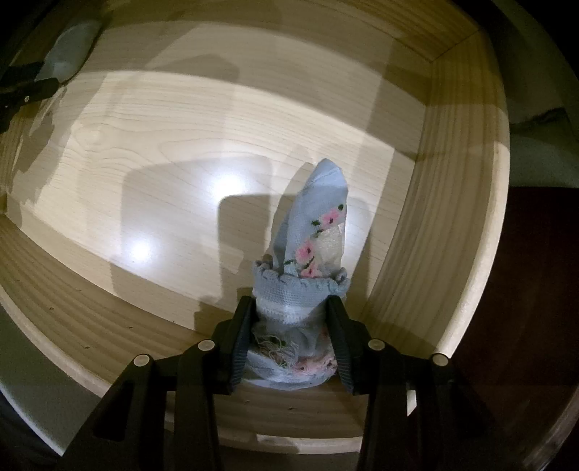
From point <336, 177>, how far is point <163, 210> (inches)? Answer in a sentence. A straight line from point <336, 177> to point <163, 210> would be 3.8 inches long.
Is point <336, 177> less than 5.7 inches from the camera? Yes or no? yes
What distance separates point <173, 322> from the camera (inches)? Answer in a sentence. The distance between the lens and point <173, 322> is 5.0 inches.
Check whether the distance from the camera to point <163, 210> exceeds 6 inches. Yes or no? no
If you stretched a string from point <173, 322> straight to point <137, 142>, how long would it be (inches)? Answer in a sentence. From point <173, 322> to point <137, 142> it is 4.7 inches.
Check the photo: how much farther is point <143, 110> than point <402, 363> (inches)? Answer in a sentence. Seen from the camera, point <143, 110> lies further off than point <402, 363> by about 1.5 inches.
